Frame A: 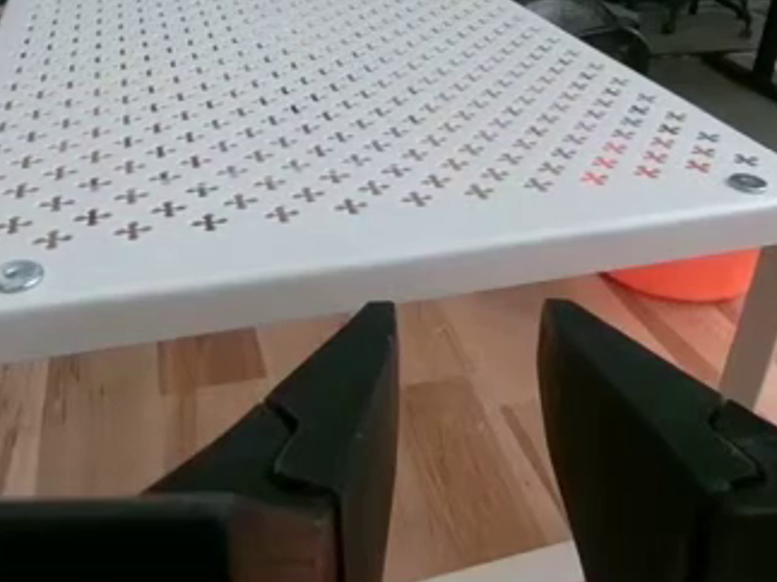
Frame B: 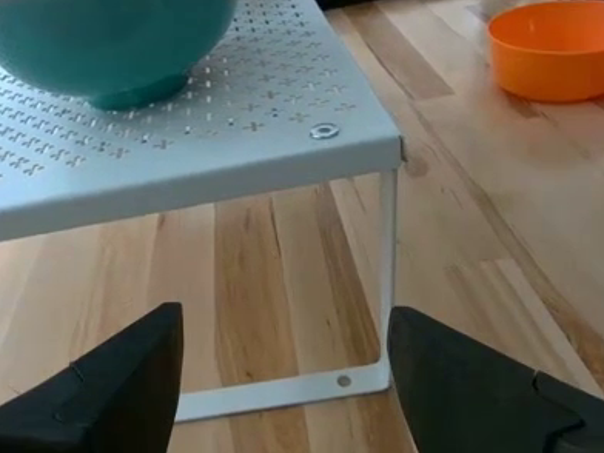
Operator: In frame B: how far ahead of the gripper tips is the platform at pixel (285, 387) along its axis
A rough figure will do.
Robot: About 11cm along the axis.
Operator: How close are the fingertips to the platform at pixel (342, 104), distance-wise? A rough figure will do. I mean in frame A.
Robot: The gap is 14cm.
